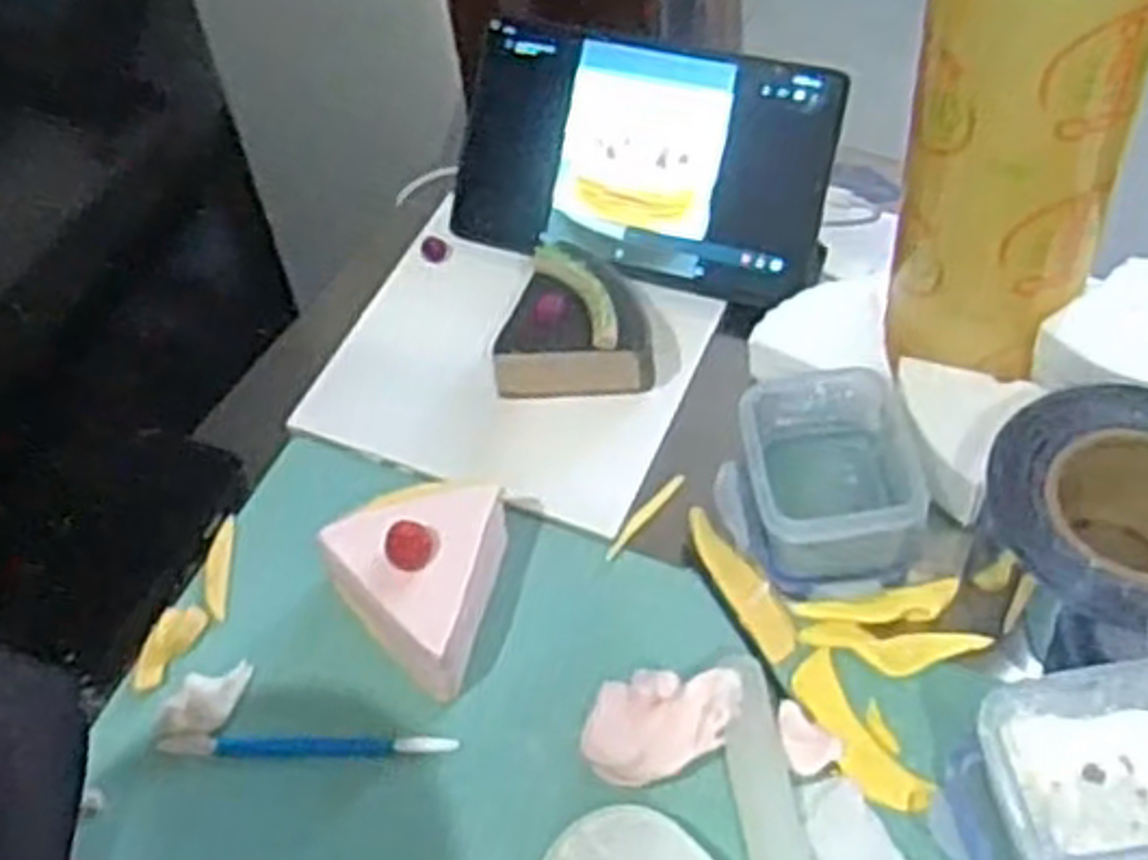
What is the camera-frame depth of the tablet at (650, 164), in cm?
84.0
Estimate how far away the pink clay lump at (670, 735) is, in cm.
63.2
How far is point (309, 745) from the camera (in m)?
0.647
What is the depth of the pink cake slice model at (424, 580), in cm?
68.3
